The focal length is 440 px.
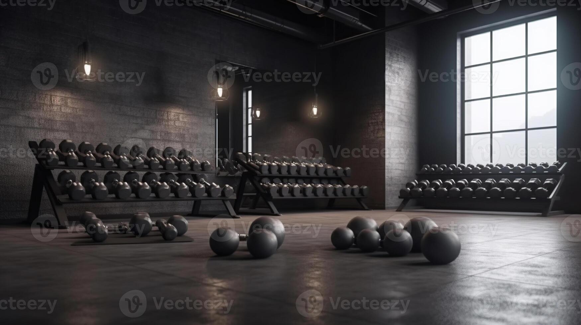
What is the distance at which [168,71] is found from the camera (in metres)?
7.87

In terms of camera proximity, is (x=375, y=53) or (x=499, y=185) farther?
(x=375, y=53)

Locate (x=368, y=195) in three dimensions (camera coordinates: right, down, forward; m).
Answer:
(1.77, 0.76, 10.02)

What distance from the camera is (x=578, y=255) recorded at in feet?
9.87

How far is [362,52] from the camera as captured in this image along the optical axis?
403 inches

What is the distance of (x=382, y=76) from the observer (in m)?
9.78

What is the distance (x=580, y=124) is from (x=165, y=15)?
786 cm

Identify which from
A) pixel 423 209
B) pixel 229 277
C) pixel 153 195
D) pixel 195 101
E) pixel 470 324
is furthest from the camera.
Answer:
pixel 423 209

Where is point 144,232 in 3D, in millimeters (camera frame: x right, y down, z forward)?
(-1302, 622, 3936)

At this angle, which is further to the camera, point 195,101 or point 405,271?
point 195,101

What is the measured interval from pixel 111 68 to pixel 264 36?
353cm

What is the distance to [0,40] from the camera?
19.6 feet

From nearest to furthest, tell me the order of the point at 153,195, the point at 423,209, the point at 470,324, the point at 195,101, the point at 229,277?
1. the point at 470,324
2. the point at 229,277
3. the point at 153,195
4. the point at 195,101
5. the point at 423,209

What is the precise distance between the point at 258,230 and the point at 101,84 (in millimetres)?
5239

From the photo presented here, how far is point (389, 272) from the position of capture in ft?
7.88

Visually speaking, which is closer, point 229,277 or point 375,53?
point 229,277

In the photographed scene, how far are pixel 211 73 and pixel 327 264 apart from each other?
21.4ft

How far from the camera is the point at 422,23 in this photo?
10.4 metres

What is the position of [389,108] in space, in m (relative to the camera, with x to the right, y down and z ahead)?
(2.19, -1.19, 9.83)

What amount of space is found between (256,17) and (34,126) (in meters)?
4.48

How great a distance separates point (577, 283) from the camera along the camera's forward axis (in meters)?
2.12

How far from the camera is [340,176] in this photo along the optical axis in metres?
9.34

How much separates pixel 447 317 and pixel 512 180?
8.36 meters
